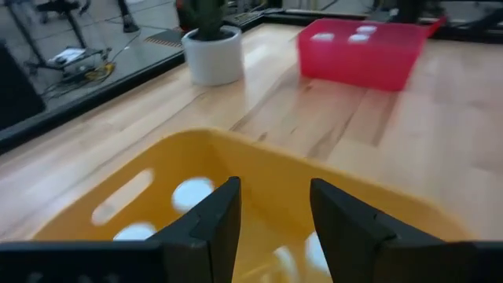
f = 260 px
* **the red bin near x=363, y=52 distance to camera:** 37 cm
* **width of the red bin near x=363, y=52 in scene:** 17 cm
